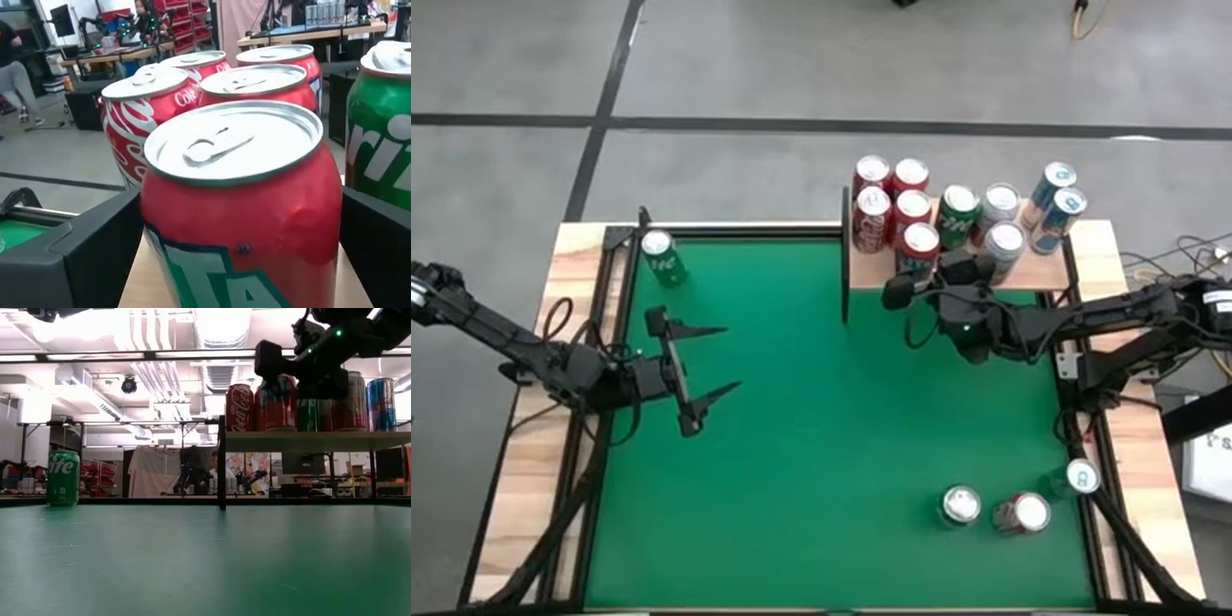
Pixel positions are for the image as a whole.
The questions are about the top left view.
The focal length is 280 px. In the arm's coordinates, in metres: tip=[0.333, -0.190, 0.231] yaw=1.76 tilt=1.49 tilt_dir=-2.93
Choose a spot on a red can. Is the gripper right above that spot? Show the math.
Red can: at (240, 201)
Spot straight below the gripper: (244, 198)
Offset right in the picture ≈ 0.000 m
Offset up in the picture ≈ -0.032 m
Picture right, in the arm's axes = (cos(yaw), sin(yaw)) = (cos(1.76), sin(1.76)) = (-0.188, 0.982)
Picture up, in the arm's axes = (-sin(yaw), cos(yaw)) = (-0.982, -0.188)
Move = offset right × picture right + offset up × picture up = 0.000 × (-0.188, 0.982) + (-0.032) × (-0.982, -0.188) = (0.031, 0.006) m
New position = tip + move = (0.333, -0.190) + (0.031, 0.006) = (0.364, -0.184) m
Length of the move = √(0.031² + 0.006²) = 0.032 m
Lined up (within 0.02 m)? 0.032 ≥ 0.02, so no
